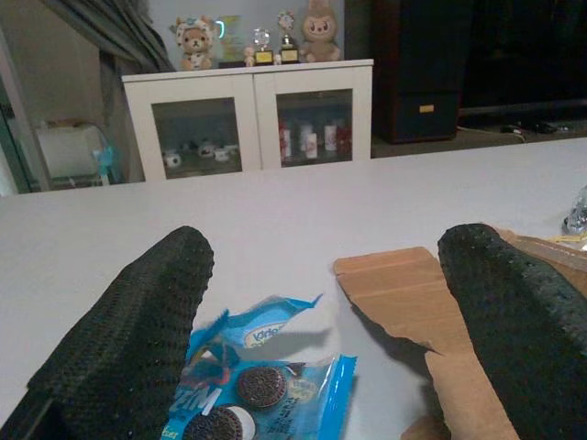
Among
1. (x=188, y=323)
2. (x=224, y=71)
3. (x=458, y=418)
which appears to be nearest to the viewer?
(x=188, y=323)

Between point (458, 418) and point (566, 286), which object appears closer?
point (566, 286)

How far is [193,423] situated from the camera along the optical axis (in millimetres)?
187

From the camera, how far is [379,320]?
237 mm

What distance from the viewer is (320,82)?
1088 mm

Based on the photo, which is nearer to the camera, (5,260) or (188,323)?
(188,323)

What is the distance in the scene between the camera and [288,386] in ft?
0.677

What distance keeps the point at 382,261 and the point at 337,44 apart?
4.055 ft

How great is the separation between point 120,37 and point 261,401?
136.8 centimetres

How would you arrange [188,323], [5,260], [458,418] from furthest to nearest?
[5,260]
[458,418]
[188,323]

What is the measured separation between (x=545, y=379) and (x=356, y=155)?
3.827 ft

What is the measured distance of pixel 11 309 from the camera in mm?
314

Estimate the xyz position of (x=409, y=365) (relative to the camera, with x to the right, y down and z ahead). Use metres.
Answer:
(0.070, 0.091, 0.232)

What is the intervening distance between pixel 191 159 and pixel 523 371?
46.44 inches

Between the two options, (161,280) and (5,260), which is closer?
(161,280)

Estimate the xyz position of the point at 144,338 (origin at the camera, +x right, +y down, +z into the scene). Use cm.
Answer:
(-2.7, 2.1, 6.6)

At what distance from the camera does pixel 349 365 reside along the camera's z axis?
7.99 inches

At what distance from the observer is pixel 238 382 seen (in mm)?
208

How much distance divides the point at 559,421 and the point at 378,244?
1.082 feet

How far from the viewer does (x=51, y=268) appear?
1.243 ft

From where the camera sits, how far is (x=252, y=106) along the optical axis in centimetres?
108.3

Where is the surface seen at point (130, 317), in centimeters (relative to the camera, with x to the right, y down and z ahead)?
(-2.9, 1.7, 6.4)
